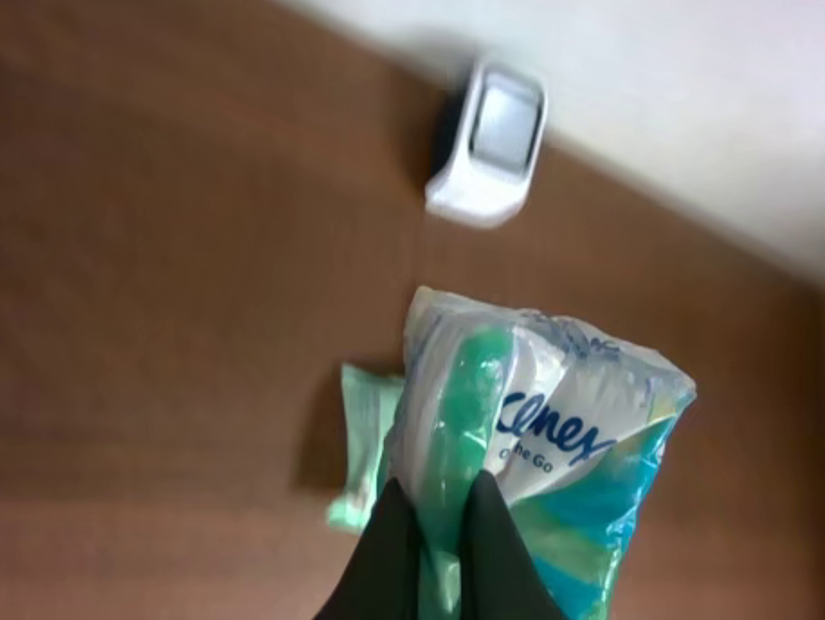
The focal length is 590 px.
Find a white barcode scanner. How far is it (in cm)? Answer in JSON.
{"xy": [490, 125], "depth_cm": 52.6}
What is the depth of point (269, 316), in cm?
46.3
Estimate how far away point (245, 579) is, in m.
0.423
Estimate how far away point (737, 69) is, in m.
0.545
